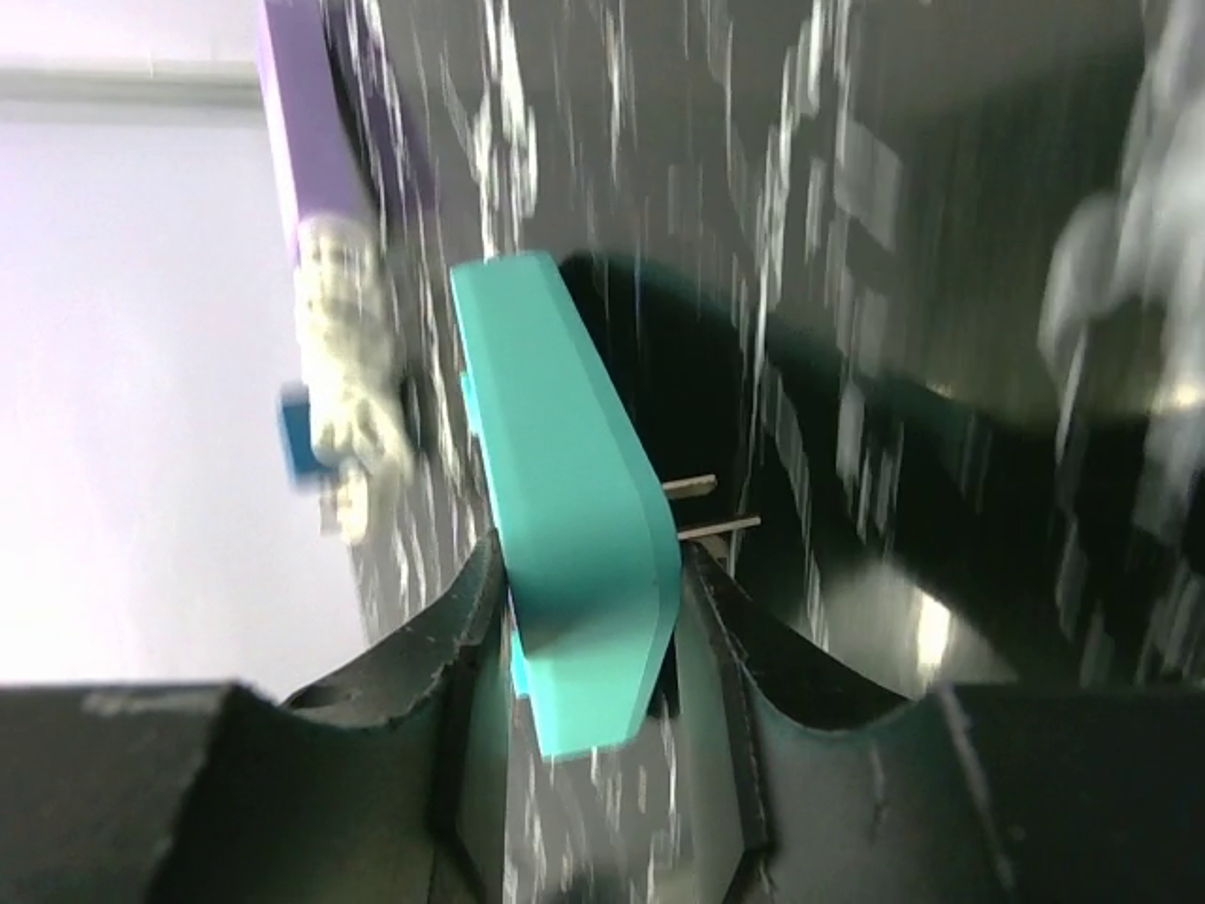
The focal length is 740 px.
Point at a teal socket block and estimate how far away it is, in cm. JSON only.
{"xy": [592, 556], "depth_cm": 12.6}
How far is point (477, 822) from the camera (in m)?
0.093
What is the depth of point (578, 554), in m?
0.126
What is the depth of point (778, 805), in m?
0.064
